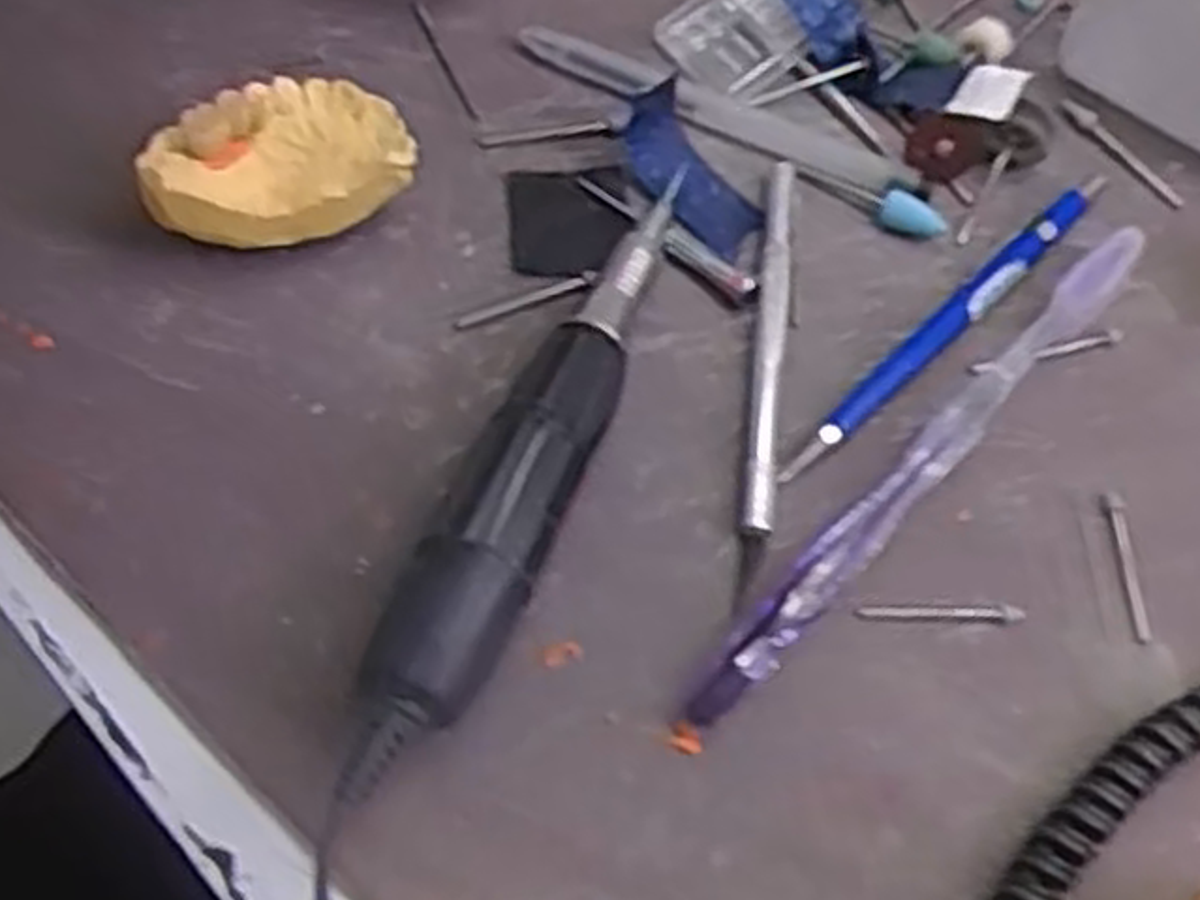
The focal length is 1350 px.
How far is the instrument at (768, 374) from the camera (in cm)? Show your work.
Opposite edges: (785, 161), (752, 537)
True span across the view ~ 10.1 cm
Apparent span = sqrt((785 - 752)**2 + (537 - 161)**2) = 377 px
Distance from the camera = focal length * true span / apparent span = 1350 * 10.1 / 377 = 36.2 cm
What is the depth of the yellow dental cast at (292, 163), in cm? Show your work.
Opposite edges: (138, 195), (416, 139)
True span across the view ~ 7.2 cm
Apparent span = sqrt((416 - 138)**2 + (195 - 139)**2) = 284 px
Distance from the camera = focal length * true span / apparent span = 1350 * 7.2 / 284 = 34.2 cm
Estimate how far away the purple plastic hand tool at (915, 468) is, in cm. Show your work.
Opposite edges: (1138, 231), (672, 737)
True span across the view ~ 17.7 cm
Apparent span = sqrt((1138 - 672)**2 + (737 - 231)**2) = 688 px
Distance from the camera = focal length * true span / apparent span = 1350 * 17.7 / 688 = 34.7 cm
